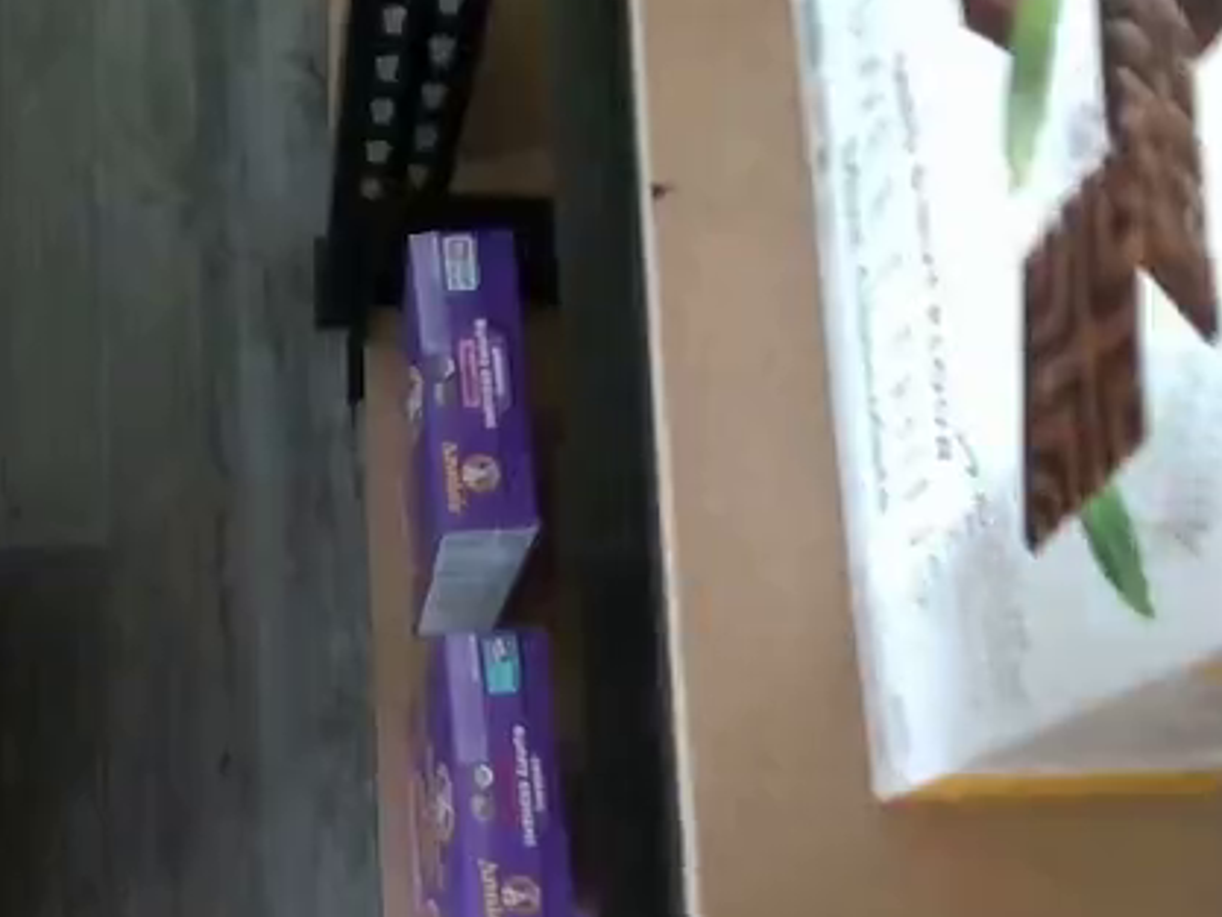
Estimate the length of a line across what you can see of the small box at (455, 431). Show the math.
Real size ≈ 5.4 cm
Opposite edges: (410, 432), (527, 430)
Size in pixels = √((527 − 410)² + (432 − 430)²) = 117 px
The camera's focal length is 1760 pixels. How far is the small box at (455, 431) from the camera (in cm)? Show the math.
Depth = focal length × real size / size in pixels = 1760 × 5.4 / 117 = 81.2 cm
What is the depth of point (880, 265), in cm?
26.7
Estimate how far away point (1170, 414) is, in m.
0.18
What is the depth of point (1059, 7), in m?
0.20
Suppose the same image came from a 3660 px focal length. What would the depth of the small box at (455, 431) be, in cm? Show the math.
Depth = focal length × real size / size in pixels = 3660 × 5.4 / 117 = 168.9 cm
